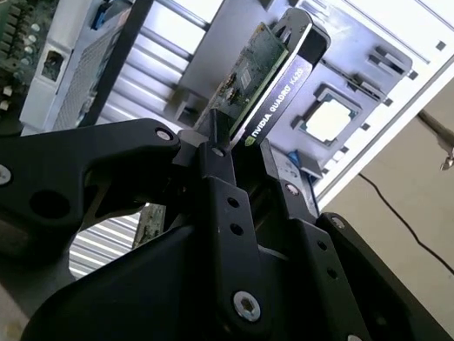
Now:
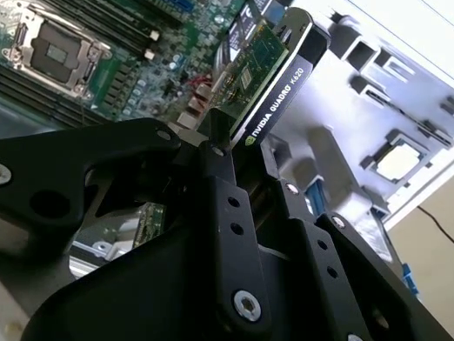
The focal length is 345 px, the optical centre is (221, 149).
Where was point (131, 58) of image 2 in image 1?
[23, 0]
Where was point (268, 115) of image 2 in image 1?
moved
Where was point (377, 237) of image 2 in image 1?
hidden
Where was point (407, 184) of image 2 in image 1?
[344, 149]
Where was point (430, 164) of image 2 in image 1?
[366, 126]
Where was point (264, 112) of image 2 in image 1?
moved
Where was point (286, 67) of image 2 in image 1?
moved
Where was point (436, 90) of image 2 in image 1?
[362, 39]
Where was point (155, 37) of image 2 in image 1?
out of view
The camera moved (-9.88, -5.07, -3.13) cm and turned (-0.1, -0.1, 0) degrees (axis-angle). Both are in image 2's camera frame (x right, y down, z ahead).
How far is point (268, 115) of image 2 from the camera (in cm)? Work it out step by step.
In image 1: it moved, so can't triangulate
Estimated depth: about 13.1 cm
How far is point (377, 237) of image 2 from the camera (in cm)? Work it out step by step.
In image 1: hidden, so can't triangulate
Estimated depth: about 40.1 cm
